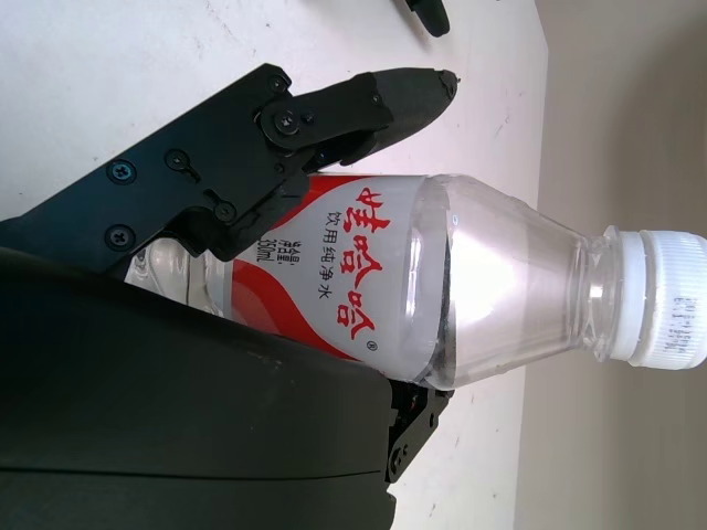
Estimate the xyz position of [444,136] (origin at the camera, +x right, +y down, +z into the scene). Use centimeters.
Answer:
(8.0, -12.7, 42.3)

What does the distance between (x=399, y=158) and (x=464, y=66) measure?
0.20 meters

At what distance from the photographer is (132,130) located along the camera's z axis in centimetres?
16.9

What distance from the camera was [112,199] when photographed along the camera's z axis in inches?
2.58

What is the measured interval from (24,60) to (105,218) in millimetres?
118

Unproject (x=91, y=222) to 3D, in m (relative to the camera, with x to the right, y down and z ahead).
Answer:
(-0.040, -0.006, 0.064)

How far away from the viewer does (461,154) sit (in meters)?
0.46

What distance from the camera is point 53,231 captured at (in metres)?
0.06

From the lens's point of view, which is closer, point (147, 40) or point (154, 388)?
point (154, 388)

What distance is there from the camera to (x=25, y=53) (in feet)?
0.46

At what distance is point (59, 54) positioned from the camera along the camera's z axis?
0.15 metres

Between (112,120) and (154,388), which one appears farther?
(112,120)

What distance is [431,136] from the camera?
0.40 metres

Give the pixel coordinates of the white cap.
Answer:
[664, 298]

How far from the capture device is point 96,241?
0.06 m

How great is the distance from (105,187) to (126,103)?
12.6 cm

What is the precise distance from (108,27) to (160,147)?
0.13m
